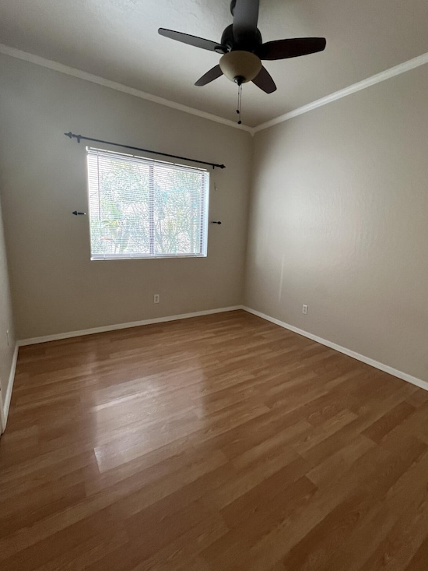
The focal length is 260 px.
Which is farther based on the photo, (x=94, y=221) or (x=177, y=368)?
(x=94, y=221)

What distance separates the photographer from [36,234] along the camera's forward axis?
8.82ft

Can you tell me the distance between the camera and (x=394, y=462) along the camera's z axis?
1.47 m

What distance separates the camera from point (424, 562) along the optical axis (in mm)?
1033

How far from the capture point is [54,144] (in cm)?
262

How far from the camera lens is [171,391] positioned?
2.09 m

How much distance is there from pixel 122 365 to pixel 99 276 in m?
1.16

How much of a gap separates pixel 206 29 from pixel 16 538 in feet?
10.5

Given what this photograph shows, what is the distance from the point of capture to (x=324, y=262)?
2.95 metres

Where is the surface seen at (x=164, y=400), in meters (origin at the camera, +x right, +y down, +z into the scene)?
(-0.36, 0.86, 1.98)

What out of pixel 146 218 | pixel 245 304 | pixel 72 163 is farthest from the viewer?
pixel 245 304

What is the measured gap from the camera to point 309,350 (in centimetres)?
285

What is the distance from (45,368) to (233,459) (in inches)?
73.1

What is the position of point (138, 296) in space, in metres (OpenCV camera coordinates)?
(-0.96, 0.13, 3.37)

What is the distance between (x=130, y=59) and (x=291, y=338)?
3336 millimetres

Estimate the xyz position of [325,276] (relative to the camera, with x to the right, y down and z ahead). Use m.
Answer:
(1.32, -0.11, 2.96)

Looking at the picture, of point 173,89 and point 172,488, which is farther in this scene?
point 173,89

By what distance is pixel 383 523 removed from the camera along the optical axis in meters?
1.16

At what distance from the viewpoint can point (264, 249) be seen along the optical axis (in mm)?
3786

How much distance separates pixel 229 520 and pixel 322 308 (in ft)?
7.69

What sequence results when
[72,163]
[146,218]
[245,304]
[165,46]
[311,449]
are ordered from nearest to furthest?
1. [311,449]
2. [165,46]
3. [72,163]
4. [146,218]
5. [245,304]

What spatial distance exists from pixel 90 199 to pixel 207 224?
1.50 meters
